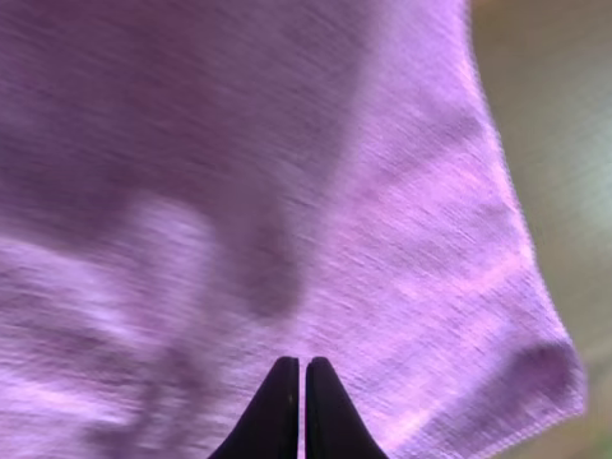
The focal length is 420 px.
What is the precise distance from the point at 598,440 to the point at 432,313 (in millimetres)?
150

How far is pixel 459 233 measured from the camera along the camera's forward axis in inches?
5.97

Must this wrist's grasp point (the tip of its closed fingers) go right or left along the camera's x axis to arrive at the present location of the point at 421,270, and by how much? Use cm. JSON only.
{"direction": "right", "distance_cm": 4.5}

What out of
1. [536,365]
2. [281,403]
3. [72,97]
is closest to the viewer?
[281,403]

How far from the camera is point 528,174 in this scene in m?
0.155

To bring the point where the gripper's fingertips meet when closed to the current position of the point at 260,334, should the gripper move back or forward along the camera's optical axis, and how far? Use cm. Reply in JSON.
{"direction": "forward", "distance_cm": 4.9}

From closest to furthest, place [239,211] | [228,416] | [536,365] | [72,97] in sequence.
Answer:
[72,97]
[239,211]
[228,416]
[536,365]

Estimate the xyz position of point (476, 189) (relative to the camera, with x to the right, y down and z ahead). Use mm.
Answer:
(61, -14, 148)

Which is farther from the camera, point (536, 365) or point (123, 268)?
point (536, 365)

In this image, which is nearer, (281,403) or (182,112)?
(281,403)

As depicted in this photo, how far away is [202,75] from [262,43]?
0.019 meters

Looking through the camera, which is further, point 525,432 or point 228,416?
point 525,432

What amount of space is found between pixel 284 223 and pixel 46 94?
0.243ft

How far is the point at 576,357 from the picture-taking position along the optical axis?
7.75 inches

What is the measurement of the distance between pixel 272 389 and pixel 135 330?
2.94 inches

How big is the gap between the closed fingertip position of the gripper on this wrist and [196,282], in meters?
0.052

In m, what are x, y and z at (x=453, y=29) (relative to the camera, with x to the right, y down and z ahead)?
(0.045, -0.060, 0.125)

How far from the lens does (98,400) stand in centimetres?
13.6

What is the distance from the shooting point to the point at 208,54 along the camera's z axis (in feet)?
0.367

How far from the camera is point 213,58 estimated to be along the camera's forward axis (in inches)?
4.43

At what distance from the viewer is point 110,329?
12.9cm

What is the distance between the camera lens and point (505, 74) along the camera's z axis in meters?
0.139

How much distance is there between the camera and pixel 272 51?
0.116m

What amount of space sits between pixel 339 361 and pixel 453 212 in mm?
69

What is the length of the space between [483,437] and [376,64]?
167 millimetres

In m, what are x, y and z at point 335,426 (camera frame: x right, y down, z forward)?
(0.005, 0.030, 0.062)

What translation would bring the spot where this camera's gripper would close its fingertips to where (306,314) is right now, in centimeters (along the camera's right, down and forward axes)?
(0.3, -0.4, 5.1)
